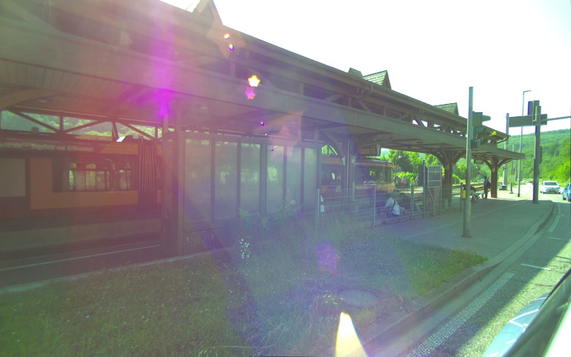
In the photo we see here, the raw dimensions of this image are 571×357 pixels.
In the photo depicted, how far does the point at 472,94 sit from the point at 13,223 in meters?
14.0

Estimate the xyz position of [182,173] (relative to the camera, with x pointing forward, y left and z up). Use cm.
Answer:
(525, 176, 3)

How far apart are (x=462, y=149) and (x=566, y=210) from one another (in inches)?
214

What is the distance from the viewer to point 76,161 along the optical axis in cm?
1173

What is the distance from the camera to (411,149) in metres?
16.9

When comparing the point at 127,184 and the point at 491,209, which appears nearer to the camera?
the point at 127,184

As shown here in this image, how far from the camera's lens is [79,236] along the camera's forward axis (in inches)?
379

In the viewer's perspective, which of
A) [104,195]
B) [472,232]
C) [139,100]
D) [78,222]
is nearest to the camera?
[139,100]

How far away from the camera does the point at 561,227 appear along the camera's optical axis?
933 cm

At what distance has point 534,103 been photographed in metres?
19.4

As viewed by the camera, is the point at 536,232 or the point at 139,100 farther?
the point at 536,232

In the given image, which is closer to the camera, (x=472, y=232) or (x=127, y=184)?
(x=472, y=232)

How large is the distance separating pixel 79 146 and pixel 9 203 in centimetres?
292

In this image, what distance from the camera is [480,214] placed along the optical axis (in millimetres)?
12339

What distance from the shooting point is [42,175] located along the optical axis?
433 inches

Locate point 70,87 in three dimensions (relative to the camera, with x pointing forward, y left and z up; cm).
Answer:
(493, 354, 140)

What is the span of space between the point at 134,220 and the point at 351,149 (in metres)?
8.25

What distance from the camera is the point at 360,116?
26.0 ft

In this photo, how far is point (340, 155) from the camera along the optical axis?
1062cm

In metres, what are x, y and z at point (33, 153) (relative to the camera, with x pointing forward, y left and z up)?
(10.88, 9.16, 0.78)

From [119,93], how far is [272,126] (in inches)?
183

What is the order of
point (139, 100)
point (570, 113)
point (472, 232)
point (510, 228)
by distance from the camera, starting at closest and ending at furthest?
point (139, 100), point (472, 232), point (510, 228), point (570, 113)

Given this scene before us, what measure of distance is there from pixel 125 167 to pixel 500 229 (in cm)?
1573
